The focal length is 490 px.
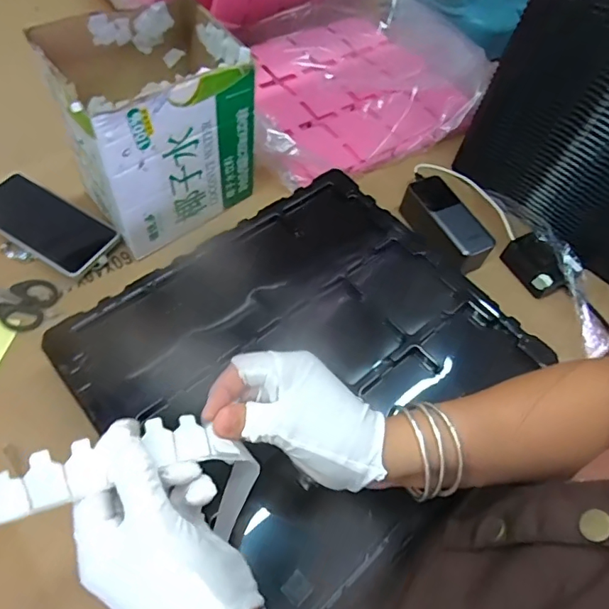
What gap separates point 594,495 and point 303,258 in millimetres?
335

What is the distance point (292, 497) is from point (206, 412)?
149 mm

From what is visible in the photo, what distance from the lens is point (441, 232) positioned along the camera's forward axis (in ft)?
1.985

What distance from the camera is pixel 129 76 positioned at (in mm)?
571

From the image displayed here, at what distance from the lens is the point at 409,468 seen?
321mm

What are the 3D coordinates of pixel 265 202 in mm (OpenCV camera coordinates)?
(-55, -143, 685)

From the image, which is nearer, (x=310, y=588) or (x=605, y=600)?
(x=605, y=600)

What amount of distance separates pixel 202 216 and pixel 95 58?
0.203 m

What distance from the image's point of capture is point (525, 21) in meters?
0.525

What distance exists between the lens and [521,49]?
556 mm

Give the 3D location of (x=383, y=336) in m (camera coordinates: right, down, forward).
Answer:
(0.079, 0.032, 0.491)

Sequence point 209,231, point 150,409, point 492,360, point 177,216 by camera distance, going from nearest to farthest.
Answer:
point 150,409 < point 492,360 < point 177,216 < point 209,231

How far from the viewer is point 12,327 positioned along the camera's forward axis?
1.760 ft

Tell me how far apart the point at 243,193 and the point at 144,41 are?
0.206 meters

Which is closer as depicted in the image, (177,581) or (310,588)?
(177,581)

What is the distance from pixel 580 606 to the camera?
9.54 inches

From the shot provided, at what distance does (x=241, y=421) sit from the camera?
1.059ft

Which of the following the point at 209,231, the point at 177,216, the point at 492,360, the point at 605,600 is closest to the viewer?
the point at 605,600

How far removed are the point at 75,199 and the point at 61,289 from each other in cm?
12.2

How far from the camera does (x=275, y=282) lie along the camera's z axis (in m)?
0.502

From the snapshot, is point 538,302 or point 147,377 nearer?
point 147,377

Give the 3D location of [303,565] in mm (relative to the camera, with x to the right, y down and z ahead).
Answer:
(-1, 202, 389)

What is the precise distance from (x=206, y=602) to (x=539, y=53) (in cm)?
61.1
